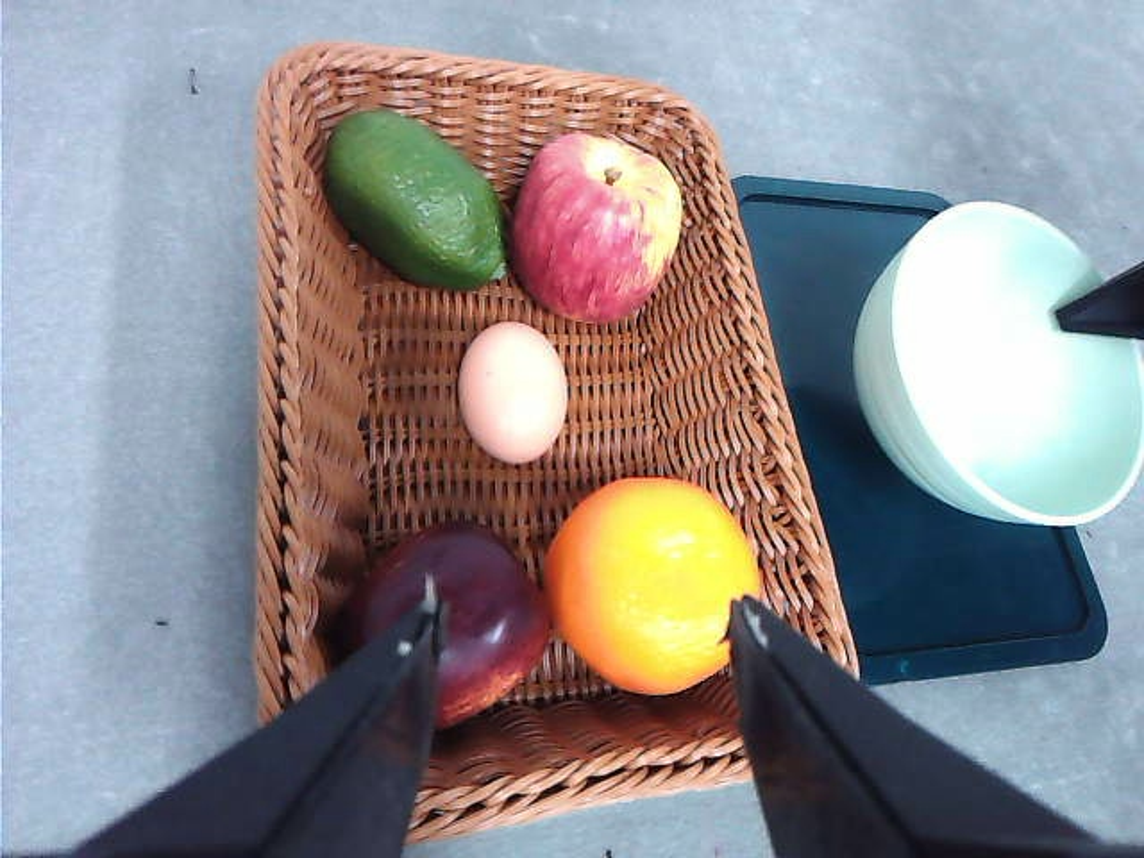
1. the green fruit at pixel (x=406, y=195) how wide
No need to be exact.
Approx. 5 cm.
